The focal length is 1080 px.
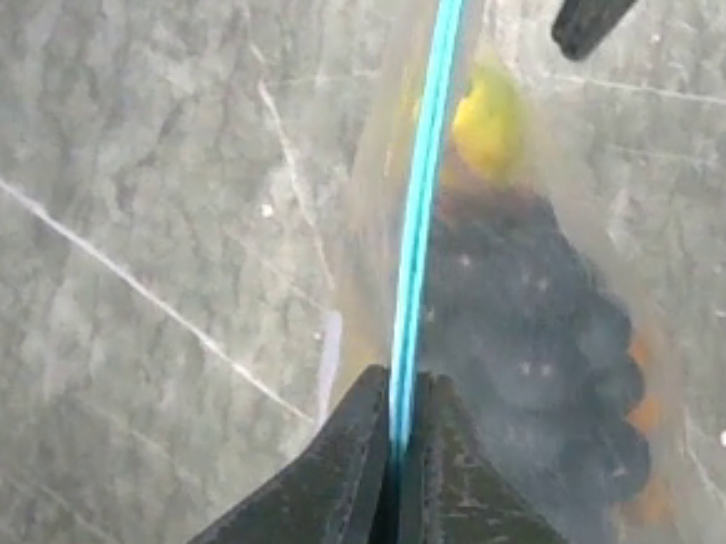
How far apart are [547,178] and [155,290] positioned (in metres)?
0.144

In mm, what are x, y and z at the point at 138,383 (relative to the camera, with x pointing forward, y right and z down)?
(387, -78, 39)

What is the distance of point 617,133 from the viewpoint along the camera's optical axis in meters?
0.377

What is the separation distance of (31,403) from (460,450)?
308 mm

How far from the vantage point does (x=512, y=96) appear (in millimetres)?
383

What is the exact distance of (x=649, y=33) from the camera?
38.0 cm

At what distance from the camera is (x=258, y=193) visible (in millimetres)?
390

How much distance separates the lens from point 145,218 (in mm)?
394

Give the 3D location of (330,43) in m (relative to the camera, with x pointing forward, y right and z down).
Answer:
(0.394, -0.011, -0.083)

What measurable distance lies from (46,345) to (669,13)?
0.828 feet

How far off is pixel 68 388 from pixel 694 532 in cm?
22.3

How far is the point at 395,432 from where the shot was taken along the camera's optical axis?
11.9 centimetres

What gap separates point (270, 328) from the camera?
0.384 m

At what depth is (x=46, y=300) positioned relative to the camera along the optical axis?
394 millimetres

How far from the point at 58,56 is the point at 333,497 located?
1.116 feet

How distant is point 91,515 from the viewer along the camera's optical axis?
38.3 cm

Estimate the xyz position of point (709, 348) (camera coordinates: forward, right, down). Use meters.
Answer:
(0.364, 0.121, 0.026)

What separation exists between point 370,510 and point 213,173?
0.306 meters
